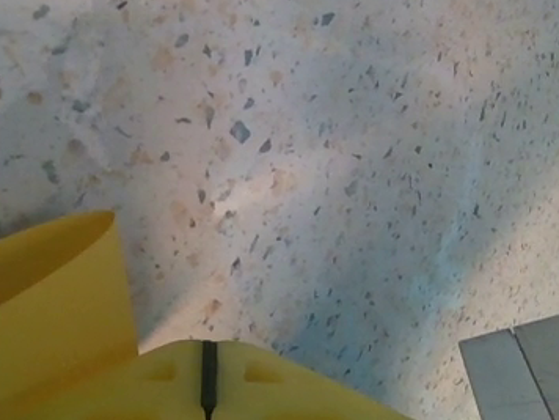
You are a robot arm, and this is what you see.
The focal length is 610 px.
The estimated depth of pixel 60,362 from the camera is 8.5 cm.
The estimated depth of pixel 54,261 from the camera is 8.0 cm.
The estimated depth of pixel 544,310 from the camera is 28.8 cm.
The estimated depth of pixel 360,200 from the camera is 14.1 cm.
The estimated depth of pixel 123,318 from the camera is 9.3 cm.
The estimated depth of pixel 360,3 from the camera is 11.9 cm.
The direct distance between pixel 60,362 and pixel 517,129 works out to 16.3 cm.
